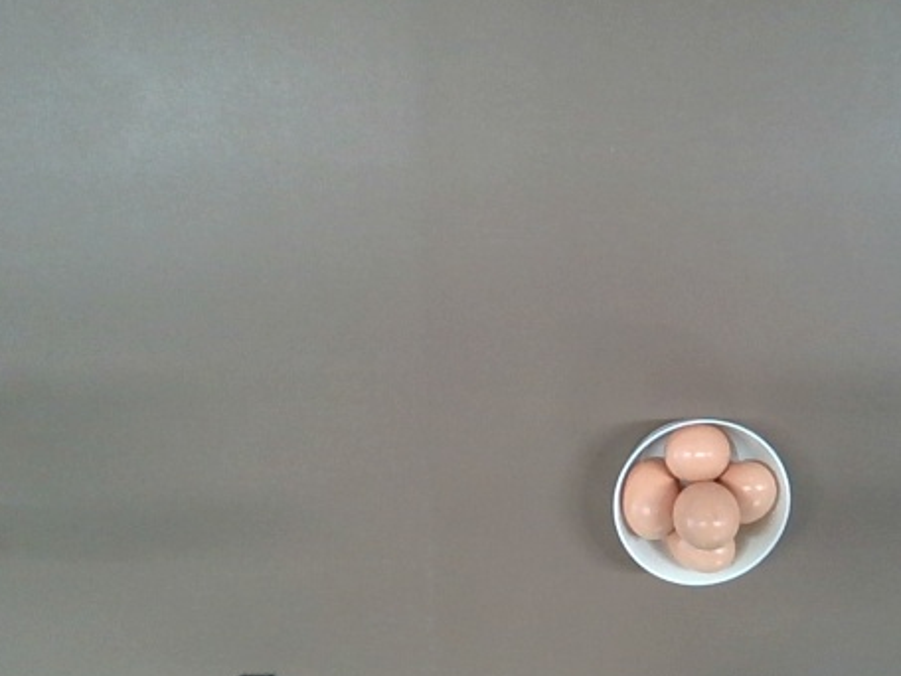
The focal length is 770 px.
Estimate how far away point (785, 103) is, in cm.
48.8
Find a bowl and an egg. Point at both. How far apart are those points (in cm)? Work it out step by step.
Bowl: at (755, 542), depth ≈ 52.6 cm
Egg: at (698, 449), depth ≈ 49.8 cm
Difference in the image plane ≈ 7.9 cm
Depth difference = 52.6 - 49.8 = 2.8 cm
Distance = √(difference in the image plane² + depth difference²) = √(7.9² + 2.8²) = 8.4 cm
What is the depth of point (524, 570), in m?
0.572
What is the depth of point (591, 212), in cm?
50.6
